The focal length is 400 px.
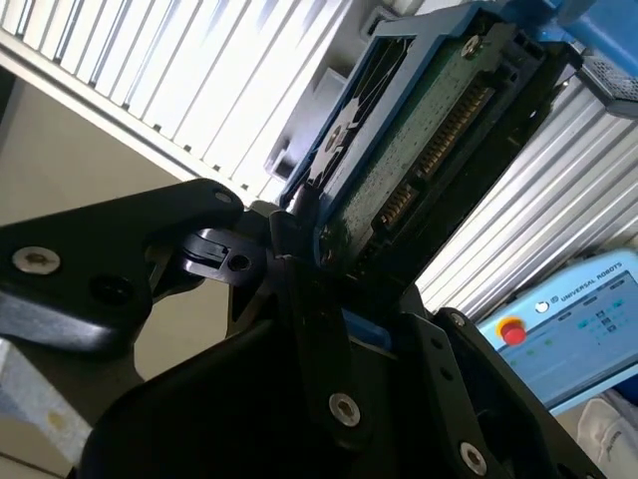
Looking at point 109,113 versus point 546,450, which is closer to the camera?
point 546,450

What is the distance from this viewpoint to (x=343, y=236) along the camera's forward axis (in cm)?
12.1

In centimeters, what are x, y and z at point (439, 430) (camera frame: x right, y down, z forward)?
(2.2, 3.6, 7.2)

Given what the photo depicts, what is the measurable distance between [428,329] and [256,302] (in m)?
0.04

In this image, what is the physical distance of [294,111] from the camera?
1.437 feet

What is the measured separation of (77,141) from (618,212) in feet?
4.84

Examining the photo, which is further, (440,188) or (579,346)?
(579,346)

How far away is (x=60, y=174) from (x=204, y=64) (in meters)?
1.24

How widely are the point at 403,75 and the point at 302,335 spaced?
0.09 m

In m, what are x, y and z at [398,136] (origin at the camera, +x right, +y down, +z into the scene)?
(0.024, -0.030, 0.117)

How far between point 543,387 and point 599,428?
45.7 centimetres

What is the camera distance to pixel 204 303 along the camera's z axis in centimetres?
158.3

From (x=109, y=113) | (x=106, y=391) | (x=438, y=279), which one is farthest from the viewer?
(x=438, y=279)

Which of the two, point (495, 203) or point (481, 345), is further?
point (495, 203)

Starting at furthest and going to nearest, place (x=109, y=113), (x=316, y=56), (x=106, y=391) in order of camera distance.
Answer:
(x=109, y=113)
(x=316, y=56)
(x=106, y=391)

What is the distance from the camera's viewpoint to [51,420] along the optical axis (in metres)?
0.06

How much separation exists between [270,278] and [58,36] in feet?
1.54

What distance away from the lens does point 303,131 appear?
1.453 ft

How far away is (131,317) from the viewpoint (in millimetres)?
68

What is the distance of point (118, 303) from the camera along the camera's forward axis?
0.07 meters

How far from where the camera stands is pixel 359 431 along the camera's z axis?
65mm

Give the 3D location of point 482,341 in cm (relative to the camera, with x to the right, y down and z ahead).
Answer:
(4.8, 3.1, 11.5)

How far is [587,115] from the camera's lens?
0.43m
